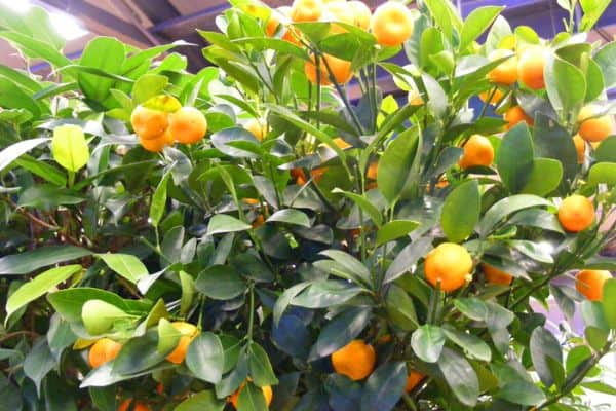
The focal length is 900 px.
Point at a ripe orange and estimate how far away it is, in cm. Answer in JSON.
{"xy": [448, 266], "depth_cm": 73.2}
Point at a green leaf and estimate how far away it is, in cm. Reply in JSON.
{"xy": [507, 210], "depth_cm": 74.3}
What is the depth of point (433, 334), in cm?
73.4
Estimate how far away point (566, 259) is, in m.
0.822
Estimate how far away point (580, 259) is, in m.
0.821
